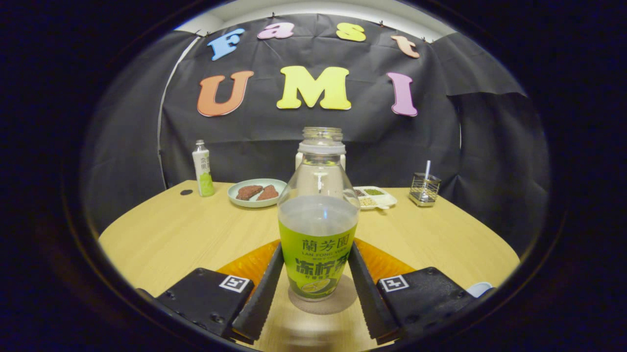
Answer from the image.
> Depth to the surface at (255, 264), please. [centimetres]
9.3 centimetres
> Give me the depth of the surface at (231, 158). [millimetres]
633 millimetres
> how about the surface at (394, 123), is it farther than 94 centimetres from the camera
No
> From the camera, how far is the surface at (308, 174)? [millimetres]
108 millimetres
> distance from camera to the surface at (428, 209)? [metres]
0.415 metres
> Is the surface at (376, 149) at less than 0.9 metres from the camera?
Yes
